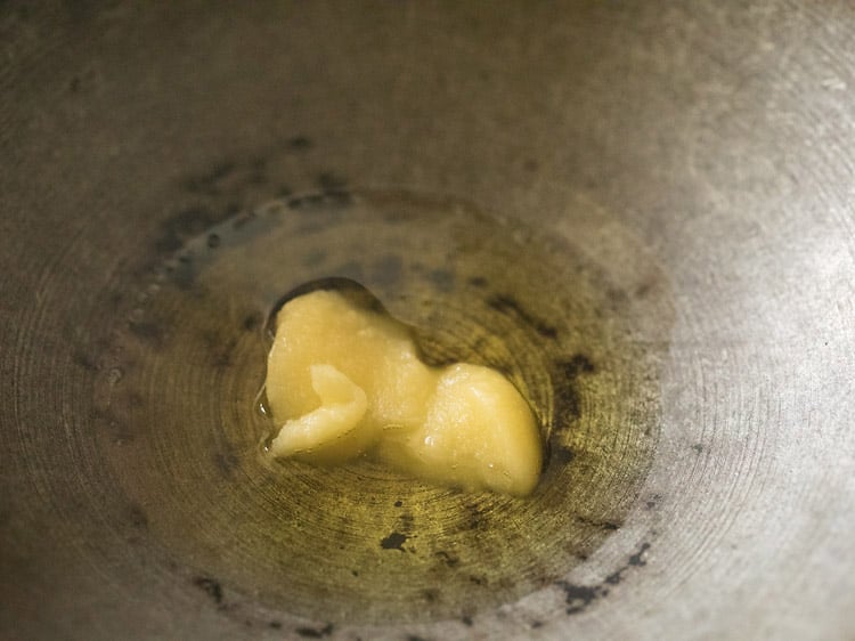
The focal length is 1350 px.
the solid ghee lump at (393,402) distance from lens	23.4 centimetres
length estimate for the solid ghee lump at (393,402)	5.0 centimetres
